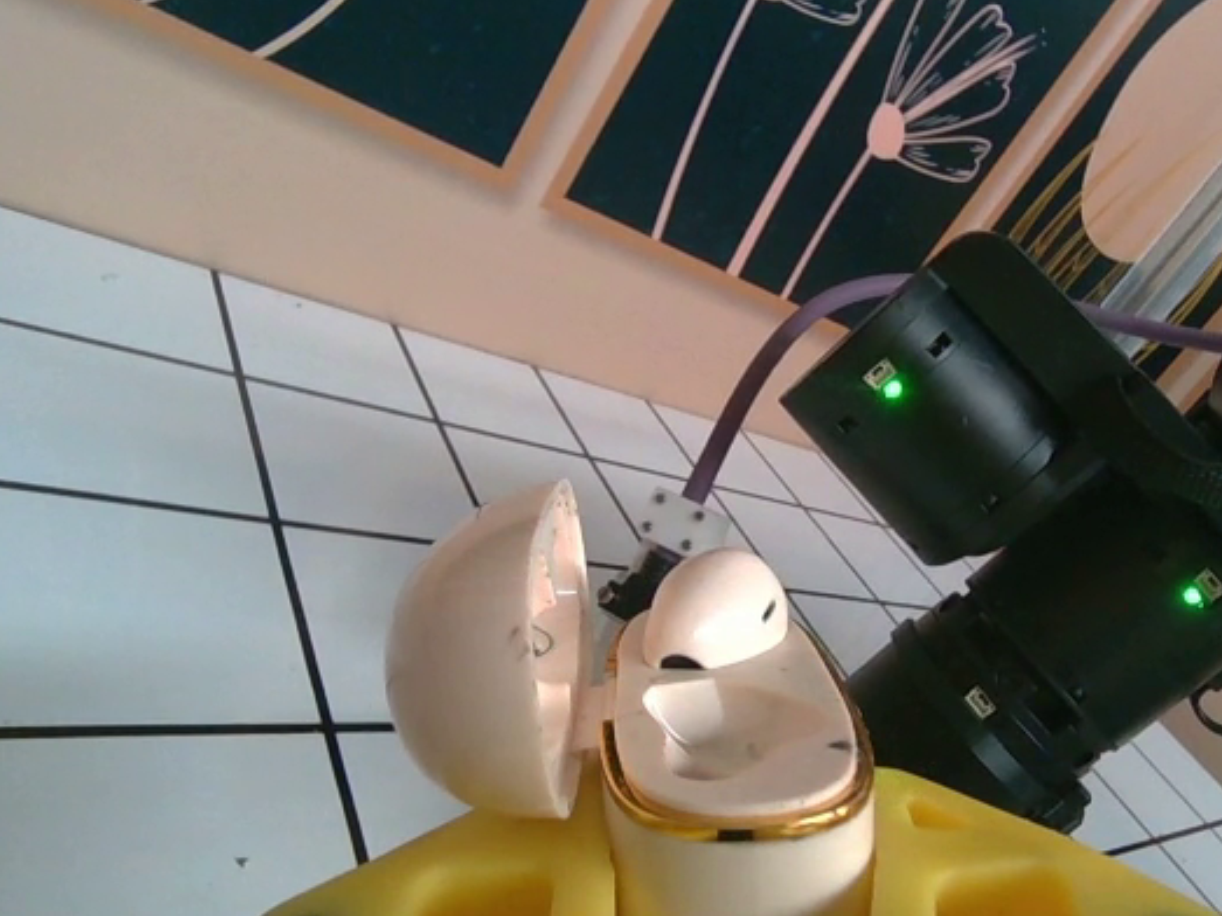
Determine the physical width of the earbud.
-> 0.5 in.
